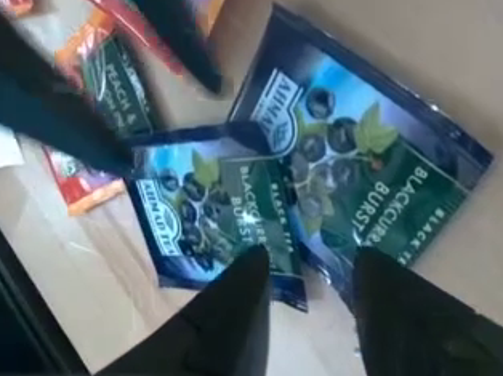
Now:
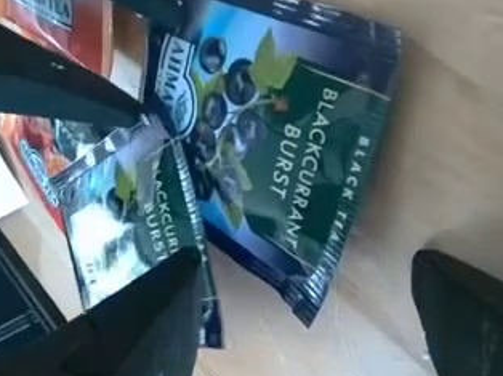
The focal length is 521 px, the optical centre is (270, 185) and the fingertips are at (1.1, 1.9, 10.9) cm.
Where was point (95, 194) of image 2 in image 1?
[169, 171]
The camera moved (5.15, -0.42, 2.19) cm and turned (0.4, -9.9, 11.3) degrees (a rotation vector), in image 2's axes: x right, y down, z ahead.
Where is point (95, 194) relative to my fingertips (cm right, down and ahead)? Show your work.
Match in image 1: (169, 171)
Lens distortion: small
Without the rotation = (169, 171) rotated by (-0.4, 9.9, -11.3) degrees = (259, 186)
Parallax in x = 259 − 95 = 164 px
Pixels from centre = 259 − 270 = -11 px
Depth = (focal length × move right − pixels from centre × move ahead) / parallax = (521 × 5.15 − (-11) × 2.19) / 164 = (2683.15 − (-24.09)) / 164 = 2707.24 / 164 = 16.5 cm
Right of the camera = (x − centre x) × depth / focal length = (95 − 270) × 16.5 / 521 = -5.5 cm
Down from the camera = (y − centre y) × depth / focal length = (194 − 185) × 16.5 / 521 = 0.3 cm
Offset = (right, down, depth) − fingertips = (-5.5, 0.3, 16.5) − (1.1, 1.9, 10.9) = (-6.6, -1.6, 5.6) cm
Would the fingertips close on that exact spot? no
